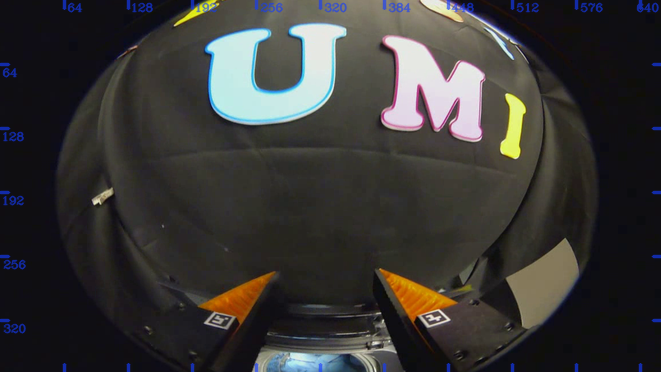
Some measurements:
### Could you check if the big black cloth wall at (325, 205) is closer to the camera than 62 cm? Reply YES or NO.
YES

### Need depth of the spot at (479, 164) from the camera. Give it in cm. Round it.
Approximately 48 cm.

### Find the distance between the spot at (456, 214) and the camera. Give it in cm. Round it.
It's about 57 cm away.

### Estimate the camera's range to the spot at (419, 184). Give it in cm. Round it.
Around 50 cm.

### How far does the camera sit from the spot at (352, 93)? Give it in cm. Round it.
37 cm from the camera.

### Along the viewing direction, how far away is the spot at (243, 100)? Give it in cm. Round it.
The spot at (243, 100) sits about 34 cm away.

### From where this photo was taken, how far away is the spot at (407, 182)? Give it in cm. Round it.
Roughly 49 cm.

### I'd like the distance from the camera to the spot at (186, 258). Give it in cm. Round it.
50 cm from the camera.

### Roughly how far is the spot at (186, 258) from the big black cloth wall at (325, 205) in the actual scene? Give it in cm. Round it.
Looks like 60 cm.

